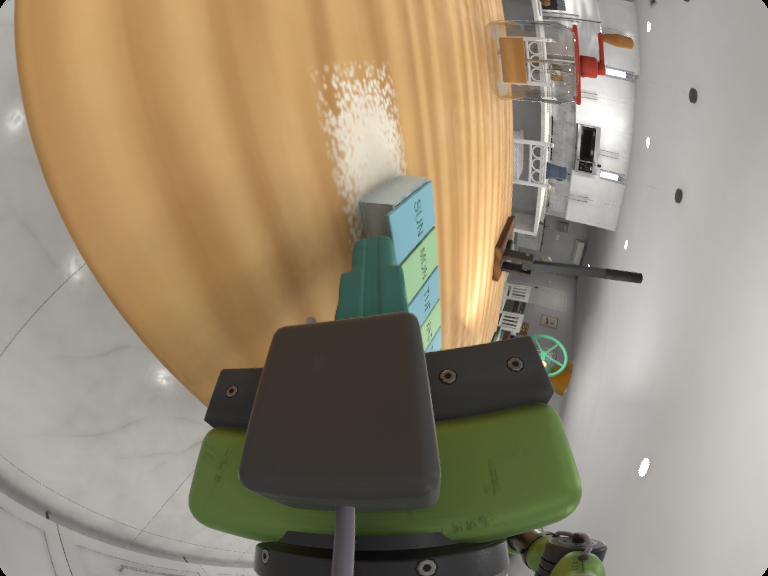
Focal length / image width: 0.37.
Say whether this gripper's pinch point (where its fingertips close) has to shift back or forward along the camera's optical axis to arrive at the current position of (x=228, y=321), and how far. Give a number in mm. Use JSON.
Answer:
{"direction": "back", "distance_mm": 40}

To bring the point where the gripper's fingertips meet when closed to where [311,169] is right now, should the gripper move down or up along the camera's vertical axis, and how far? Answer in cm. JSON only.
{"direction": "up", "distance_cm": 4.6}

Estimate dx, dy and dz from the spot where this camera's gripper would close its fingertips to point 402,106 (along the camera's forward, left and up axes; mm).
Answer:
(33, -19, 124)

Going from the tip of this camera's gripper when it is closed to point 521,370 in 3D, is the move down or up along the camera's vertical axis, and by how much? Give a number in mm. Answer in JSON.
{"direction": "down", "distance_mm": 37}

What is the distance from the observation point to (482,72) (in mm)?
335

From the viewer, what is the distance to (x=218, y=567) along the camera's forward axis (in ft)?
2.949

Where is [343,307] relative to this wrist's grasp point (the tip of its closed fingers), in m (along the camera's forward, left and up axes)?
(-0.049, 0.011, -0.023)

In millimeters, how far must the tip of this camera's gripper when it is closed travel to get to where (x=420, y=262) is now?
60

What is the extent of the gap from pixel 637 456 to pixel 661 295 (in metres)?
1.523

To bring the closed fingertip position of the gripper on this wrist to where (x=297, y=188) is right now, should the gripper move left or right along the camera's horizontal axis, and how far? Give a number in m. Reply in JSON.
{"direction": "left", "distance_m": 0.039}

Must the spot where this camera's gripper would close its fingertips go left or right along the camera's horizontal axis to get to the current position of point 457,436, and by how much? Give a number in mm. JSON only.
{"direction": "right", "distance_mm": 20}

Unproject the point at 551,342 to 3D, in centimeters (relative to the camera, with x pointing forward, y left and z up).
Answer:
(646.1, -433.8, -141.1)

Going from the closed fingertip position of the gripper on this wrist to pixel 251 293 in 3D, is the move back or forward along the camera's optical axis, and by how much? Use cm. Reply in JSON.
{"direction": "back", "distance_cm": 3.1}

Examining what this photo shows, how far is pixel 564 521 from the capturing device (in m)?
2.061

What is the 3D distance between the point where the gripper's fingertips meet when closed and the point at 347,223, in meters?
0.035

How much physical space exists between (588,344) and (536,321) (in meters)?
2.573

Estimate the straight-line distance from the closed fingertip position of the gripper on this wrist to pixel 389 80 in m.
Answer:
0.134

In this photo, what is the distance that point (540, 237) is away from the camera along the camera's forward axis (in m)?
7.594

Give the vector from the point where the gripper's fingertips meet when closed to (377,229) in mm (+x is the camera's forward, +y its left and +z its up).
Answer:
(26, 0, 22)

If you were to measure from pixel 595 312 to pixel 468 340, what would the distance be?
570.0 cm
